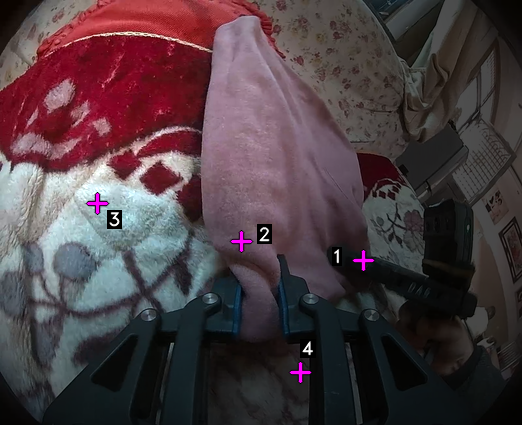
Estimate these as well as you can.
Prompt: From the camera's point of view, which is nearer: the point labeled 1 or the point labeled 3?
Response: The point labeled 3

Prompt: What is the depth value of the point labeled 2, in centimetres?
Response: 10 centimetres

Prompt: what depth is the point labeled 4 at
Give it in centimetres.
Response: 11 centimetres

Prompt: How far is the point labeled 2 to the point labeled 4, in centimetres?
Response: 10 centimetres

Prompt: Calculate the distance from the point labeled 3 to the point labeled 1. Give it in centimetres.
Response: 21 centimetres

